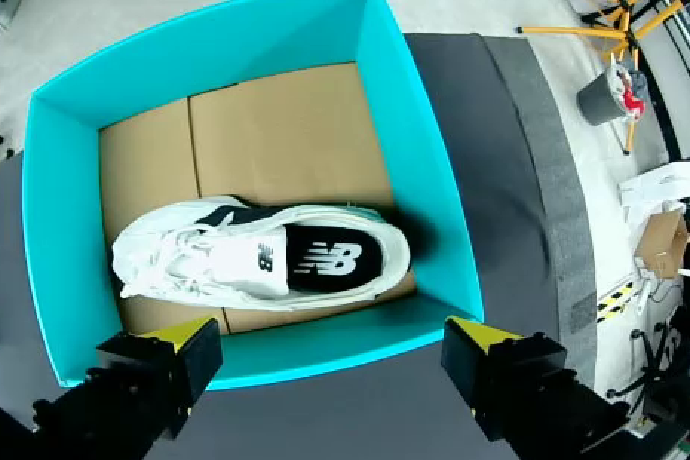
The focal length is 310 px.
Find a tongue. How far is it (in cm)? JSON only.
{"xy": [248, 264], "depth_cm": 22.9}
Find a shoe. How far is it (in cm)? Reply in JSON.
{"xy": [218, 251], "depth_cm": 23.2}
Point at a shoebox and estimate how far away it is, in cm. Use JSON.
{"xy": [282, 95], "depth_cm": 34.2}
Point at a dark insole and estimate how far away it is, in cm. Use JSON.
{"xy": [331, 258], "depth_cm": 27.9}
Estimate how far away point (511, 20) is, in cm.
129.1
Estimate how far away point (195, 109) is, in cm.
33.6
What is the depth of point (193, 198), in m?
0.33
